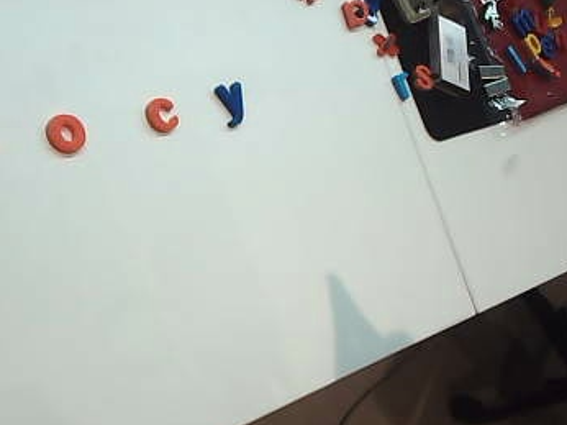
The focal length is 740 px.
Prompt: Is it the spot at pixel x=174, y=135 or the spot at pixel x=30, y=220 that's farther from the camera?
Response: Of the spot at pixel x=174, y=135 and the spot at pixel x=30, y=220, the camera is farther from the spot at pixel x=174, y=135.

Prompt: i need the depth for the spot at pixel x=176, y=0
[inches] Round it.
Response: The camera is separated from the spot at pixel x=176, y=0 by 22 inches.

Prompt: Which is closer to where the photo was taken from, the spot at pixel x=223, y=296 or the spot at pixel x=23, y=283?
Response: Depth-wise, of the spot at pixel x=223, y=296 and the spot at pixel x=23, y=283, the nearer is the spot at pixel x=23, y=283.

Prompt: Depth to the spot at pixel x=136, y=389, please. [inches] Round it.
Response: The spot at pixel x=136, y=389 has a depth from the camera of 18 inches.

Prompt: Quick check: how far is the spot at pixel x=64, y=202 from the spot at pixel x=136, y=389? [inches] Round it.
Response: From the spot at pixel x=64, y=202 to the spot at pixel x=136, y=389 it is 5 inches.

